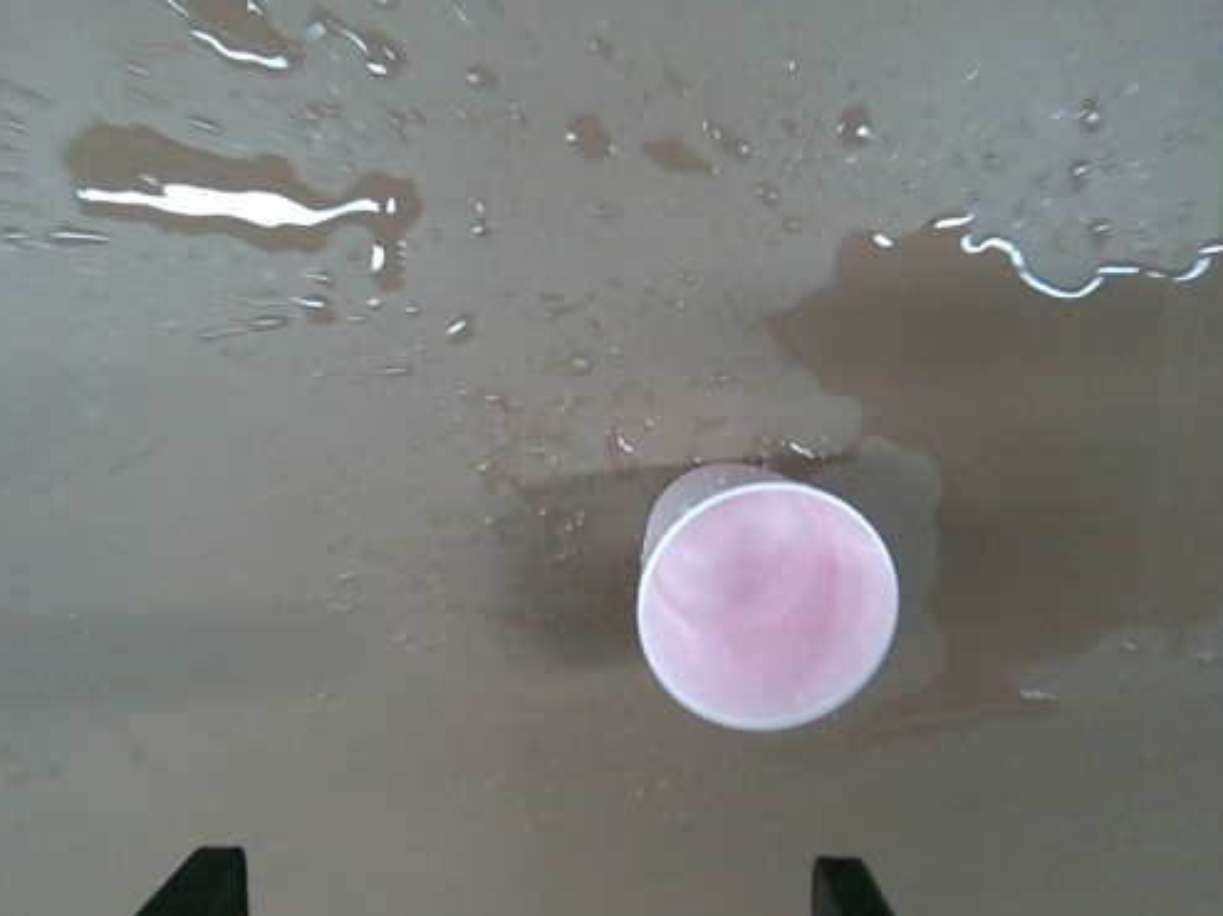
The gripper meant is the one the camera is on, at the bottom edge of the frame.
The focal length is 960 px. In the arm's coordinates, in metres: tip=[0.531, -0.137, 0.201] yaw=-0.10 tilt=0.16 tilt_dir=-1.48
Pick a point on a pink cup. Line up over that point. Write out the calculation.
Pink cup: at (768, 583)
Going straight down, the gripper lands at: (547, 576)
Gap right in the picture: about 0.084 m
Gap up in the picture: about -0.003 m
Picture right, in the arm's axes = (cos(yaw), sin(yaw)) = (cos(-0.10), sin(-0.10)) = (0.995, -0.100)
Picture up, in the arm's axes = (-sin(yaw), cos(yaw)) = (0.100, 0.995)
Move = gap right * picture right + gap up * picture up = 0.084 * (0.995, -0.100) + (-0.003) * (0.100, 0.995) = (0.083, -0.011) m
Goal = tip + move = (0.531, -0.137) + (0.083, -0.011) = (0.614, -0.148) m
Length of the move = sqrt(0.083^2 + (-0.011)^2) = 0.084 m
Already lined up (within 0.02 m)? 0.084 >= 0.02, so no
